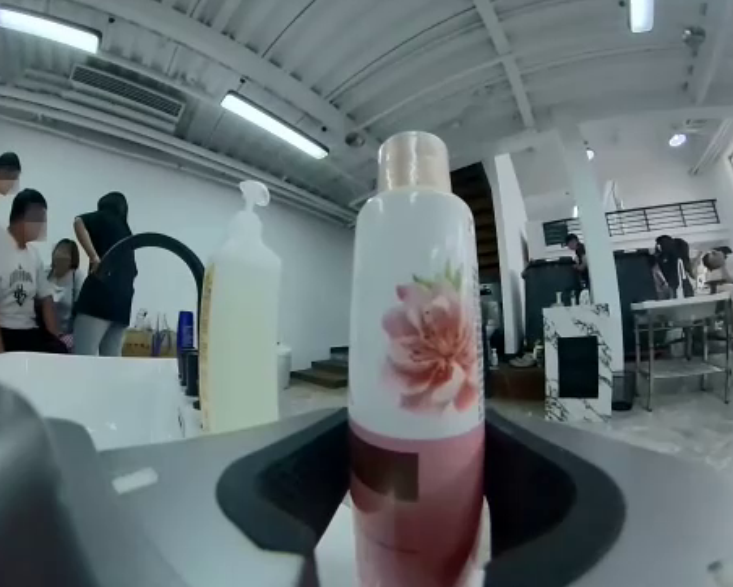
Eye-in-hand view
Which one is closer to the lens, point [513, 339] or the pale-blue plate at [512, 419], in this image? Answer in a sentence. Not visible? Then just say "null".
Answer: null
